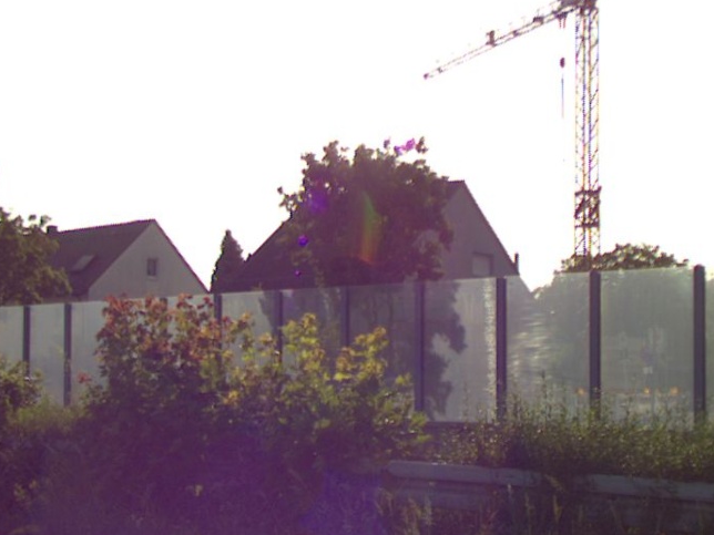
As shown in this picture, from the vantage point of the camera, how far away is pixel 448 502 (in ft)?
24.9

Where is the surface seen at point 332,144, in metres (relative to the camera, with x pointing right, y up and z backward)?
(-0.72, 3.17, -29.86)

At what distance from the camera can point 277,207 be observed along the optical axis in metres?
29.0

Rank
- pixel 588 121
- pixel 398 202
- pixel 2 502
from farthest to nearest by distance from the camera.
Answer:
pixel 588 121, pixel 398 202, pixel 2 502

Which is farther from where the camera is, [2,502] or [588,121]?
[588,121]

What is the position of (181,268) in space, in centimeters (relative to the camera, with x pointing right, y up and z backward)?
(-1085, -12, -6722)

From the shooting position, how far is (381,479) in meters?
8.00

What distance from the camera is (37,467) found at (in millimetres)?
10096

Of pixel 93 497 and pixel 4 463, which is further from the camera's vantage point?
pixel 4 463

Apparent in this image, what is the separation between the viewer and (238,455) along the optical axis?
8.65m

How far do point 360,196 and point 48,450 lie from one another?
1836 cm

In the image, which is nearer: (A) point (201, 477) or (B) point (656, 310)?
(A) point (201, 477)

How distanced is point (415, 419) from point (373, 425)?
0.41 metres

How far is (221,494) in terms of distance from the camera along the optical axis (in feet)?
29.0

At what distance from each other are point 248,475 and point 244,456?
233 mm

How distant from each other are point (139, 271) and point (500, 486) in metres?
58.8

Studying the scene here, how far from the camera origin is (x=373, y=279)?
27.7 meters

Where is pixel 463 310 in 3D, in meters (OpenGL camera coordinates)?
(5.39, -2.22, -57.37)

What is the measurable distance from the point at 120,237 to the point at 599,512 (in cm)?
6104

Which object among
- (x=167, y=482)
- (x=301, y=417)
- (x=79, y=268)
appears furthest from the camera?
(x=79, y=268)

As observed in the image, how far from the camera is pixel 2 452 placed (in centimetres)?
1060

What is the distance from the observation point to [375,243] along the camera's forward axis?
28247 millimetres

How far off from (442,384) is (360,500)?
33.7 m
